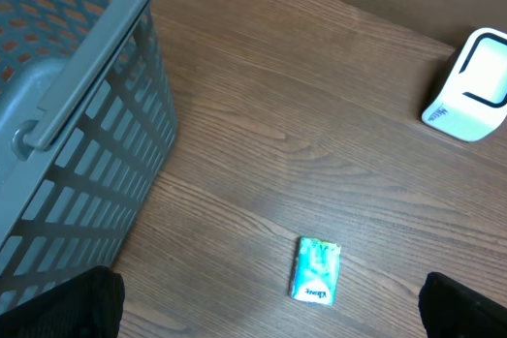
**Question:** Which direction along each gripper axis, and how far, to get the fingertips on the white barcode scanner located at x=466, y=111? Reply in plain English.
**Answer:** In the end effector's own frame, reaching the white barcode scanner located at x=466, y=111 takes a move of 261 millimeters to the right, 33 millimeters down and 336 millimeters forward.

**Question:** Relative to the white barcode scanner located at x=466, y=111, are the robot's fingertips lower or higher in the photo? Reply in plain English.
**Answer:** In the photo, the robot's fingertips appear lower than the white barcode scanner located at x=466, y=111.

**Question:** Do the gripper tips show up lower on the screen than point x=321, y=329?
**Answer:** No.

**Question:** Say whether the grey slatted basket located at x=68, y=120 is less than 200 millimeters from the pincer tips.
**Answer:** Yes

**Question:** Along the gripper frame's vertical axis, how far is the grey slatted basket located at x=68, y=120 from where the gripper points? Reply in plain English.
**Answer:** The TCP, moving up or down in the gripper frame to center on the grey slatted basket located at x=68, y=120, needs to go 27 millimeters up.

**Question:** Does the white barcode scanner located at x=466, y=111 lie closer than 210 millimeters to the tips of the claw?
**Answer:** No

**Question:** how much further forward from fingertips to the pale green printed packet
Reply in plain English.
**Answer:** In the pointing direction, the distance still to close between the jaws and the pale green printed packet is 231 millimeters.

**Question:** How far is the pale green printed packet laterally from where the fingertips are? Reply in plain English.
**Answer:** The horizontal offset in the image from the tool tip to the pale green printed packet is 61 millimeters to the right.

